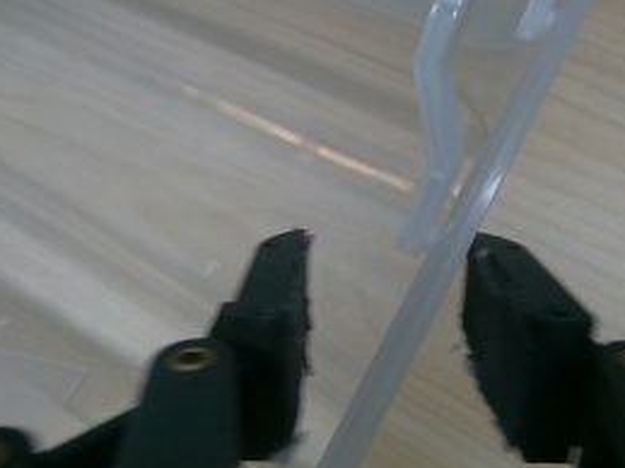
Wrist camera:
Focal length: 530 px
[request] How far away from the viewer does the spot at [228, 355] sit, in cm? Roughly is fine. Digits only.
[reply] 7
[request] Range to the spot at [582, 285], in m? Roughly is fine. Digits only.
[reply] 0.18
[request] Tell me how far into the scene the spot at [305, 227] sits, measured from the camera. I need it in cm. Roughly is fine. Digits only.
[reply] 20
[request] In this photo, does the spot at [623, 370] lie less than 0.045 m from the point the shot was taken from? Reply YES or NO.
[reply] NO
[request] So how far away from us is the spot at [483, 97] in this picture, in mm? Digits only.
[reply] 209
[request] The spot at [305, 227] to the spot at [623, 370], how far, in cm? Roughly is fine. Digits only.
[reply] 14
